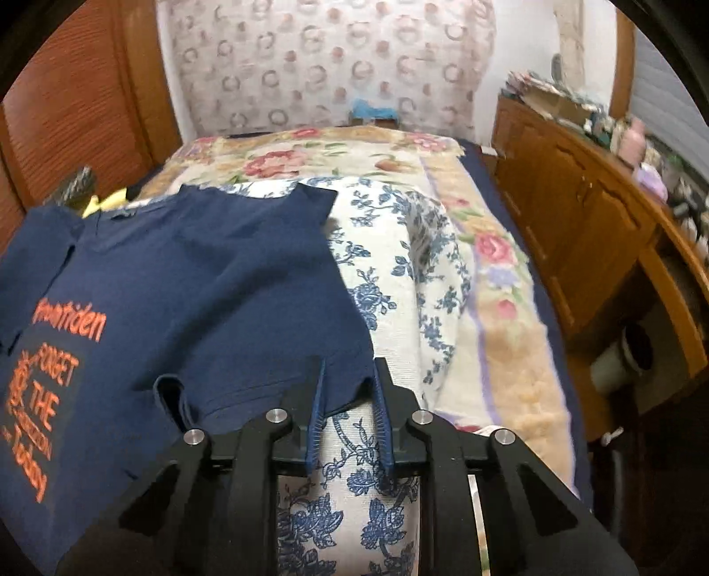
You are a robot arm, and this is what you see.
Next: the floral bedspread near (443, 247) or the shirt near (213, 288), which is closer to the camera?
=> The shirt.
Which has more distance from the camera: pixel (286, 355) or pixel (534, 435)?
=> Pixel (534, 435).
how about pixel (290, 431), is it farther than 200 millimetres from the camera
Reply YES or NO.
=> NO.
Checking: how far is pixel (350, 519) from my camera right now (millimeters)? Say it as you would aloud.
=> Eighty-four millimetres.
In three-dimensional space, how far apart are the floral bedspread near (443, 247) and the shirt near (213, 288) (millimeters)? Say it as you would aloud.
=> Four hundred thirty-one millimetres.
Is pixel (166, 360) less than 70 millimetres away from where the picture was taken? Reply YES or NO.
=> NO.
Which is closer to where the photo was taken from, pixel (330, 425) or pixel (369, 122)?
=> Pixel (330, 425).
